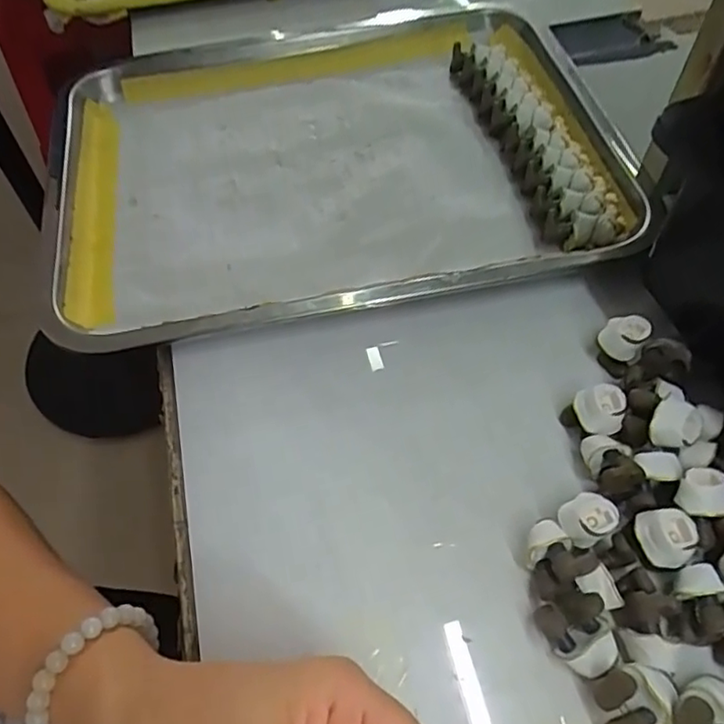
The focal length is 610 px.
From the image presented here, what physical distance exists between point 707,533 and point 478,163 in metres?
0.254

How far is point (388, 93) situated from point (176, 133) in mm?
152

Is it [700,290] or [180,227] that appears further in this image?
[180,227]

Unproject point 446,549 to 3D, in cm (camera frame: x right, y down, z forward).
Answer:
(3.7, 8.3, 26.5)

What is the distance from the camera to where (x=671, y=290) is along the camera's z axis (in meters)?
0.326

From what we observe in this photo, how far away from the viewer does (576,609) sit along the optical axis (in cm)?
23.1

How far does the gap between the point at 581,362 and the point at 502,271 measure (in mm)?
63

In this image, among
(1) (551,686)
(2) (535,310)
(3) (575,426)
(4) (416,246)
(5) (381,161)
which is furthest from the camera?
(5) (381,161)

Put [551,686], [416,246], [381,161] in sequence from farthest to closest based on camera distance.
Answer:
[381,161] > [416,246] > [551,686]

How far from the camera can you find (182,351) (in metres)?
0.312

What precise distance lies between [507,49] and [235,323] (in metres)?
0.295

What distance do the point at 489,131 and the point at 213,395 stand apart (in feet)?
0.820

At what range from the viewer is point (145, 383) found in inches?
26.62

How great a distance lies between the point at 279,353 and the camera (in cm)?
31.6

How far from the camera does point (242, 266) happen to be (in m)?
0.356

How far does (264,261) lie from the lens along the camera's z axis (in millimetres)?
358

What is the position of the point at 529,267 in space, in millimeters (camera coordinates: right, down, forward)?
(89, -51, 329)

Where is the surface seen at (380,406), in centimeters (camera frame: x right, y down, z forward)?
(0.9, 2.2, 30.0)

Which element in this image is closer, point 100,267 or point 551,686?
point 551,686

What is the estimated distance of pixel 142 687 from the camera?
0.202 meters

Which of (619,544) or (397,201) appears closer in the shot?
(619,544)

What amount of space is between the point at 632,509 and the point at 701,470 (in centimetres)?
3.3

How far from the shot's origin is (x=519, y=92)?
404 mm
